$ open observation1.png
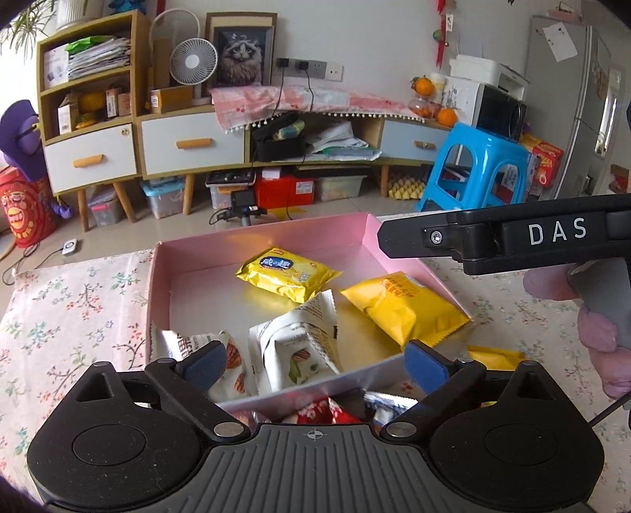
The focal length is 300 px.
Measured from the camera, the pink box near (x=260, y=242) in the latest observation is 12.8 in away.
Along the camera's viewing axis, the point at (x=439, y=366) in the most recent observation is 4.1 in out.
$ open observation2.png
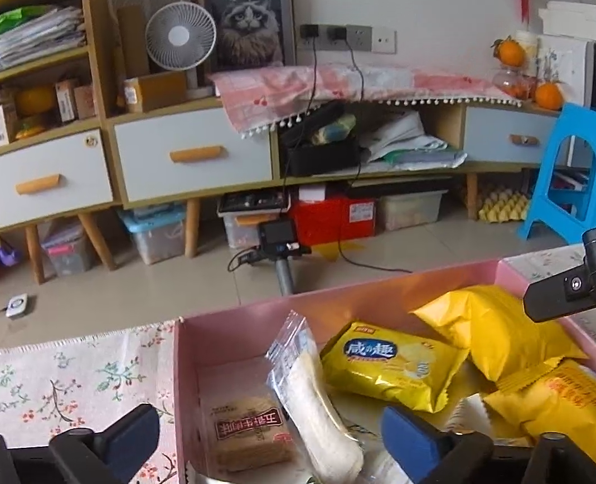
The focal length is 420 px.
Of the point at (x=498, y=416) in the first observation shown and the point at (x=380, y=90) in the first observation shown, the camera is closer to the point at (x=498, y=416) in the first observation shown.
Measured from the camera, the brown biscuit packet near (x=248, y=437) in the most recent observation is 7.9 in away.
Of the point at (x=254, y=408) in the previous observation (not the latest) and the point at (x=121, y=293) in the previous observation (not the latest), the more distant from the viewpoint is the point at (x=121, y=293) in the previous observation (not the latest).
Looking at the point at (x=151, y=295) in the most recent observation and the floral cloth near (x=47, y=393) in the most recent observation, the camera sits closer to the floral cloth near (x=47, y=393) in the most recent observation.
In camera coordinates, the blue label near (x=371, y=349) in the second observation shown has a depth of 9.9 in.
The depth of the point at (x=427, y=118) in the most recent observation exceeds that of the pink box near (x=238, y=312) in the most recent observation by 37.1 in.
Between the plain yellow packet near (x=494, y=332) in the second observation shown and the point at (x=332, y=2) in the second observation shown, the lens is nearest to the plain yellow packet near (x=494, y=332) in the second observation shown.
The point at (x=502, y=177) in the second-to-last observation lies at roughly 58.4 in from the camera.
